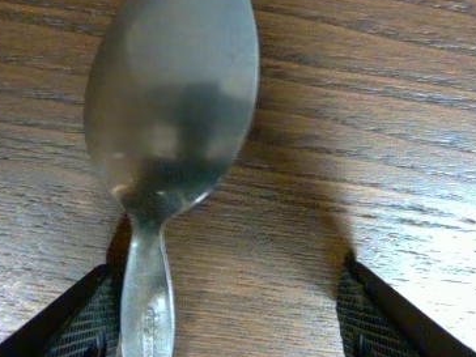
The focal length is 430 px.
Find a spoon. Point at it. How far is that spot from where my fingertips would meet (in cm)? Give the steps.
Where the fingertips would meet: pixel (228, 286), depth ~ 9.5 cm
Spoon: pixel (171, 86), depth ~ 7.5 cm
Forward = object depth - fingertip depth = 7.5 - 9.5 = -2.0 cm
Right of the fingertips ~ -1.0 cm
Down from the fingertips ~ -4.2 cm
Total distance = sqrt(forward**2 + right**2 + down**2) = sqrt((-2.0)**2 + (-1.0)**2 + (-4.2)**2) = 4.8 cm
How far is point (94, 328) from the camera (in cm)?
7.8
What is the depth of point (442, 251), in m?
0.094
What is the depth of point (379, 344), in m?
0.071
